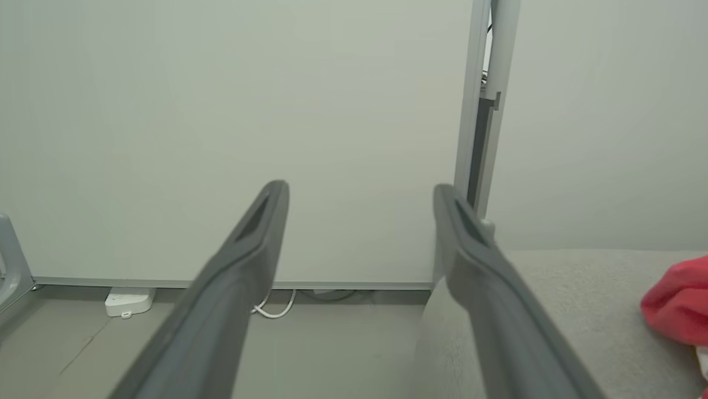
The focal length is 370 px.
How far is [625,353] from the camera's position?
29.7cm

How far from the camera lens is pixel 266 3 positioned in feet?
1.950

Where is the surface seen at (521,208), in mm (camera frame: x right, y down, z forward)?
(341, 19, 745)

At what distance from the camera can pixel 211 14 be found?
60.5cm

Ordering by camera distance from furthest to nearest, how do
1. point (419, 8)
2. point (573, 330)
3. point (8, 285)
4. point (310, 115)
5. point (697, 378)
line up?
point (8, 285)
point (310, 115)
point (419, 8)
point (573, 330)
point (697, 378)

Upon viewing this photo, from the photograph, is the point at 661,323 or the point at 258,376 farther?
the point at 258,376

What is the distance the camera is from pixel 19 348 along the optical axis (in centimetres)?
77.2

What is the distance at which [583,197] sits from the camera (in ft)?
2.382

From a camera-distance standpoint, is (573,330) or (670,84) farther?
(670,84)

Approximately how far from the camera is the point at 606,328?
12.71 inches

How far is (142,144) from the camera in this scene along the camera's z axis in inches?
27.88

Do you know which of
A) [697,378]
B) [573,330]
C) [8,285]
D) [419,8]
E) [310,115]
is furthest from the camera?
[8,285]

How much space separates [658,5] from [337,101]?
56.9 cm

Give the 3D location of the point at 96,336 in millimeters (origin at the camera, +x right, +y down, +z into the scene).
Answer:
(-551, 291, 804)

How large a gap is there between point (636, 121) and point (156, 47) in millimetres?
881

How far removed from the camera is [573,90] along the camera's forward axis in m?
0.633

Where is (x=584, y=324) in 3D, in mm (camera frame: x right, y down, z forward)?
(208, 113, 331)

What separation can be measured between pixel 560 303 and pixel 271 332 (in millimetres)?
617

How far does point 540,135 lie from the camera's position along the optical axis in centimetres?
67.3

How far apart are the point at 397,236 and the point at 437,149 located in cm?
20.5

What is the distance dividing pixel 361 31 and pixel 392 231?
0.396 metres

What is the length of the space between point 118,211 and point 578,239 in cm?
97.0

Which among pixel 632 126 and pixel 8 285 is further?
pixel 8 285
